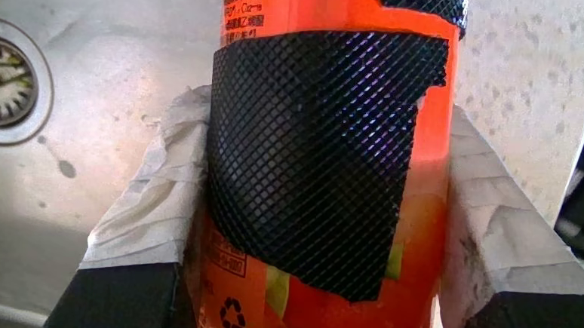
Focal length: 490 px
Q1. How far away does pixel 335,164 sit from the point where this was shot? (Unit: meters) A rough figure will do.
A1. around 0.10 meters

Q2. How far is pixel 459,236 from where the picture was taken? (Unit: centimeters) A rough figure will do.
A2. around 10 centimeters

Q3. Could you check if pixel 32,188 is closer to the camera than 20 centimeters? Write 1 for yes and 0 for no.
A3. 0

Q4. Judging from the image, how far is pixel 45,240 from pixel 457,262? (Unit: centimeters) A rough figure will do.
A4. around 46 centimeters

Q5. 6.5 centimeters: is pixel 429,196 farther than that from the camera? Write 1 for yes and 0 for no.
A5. 1

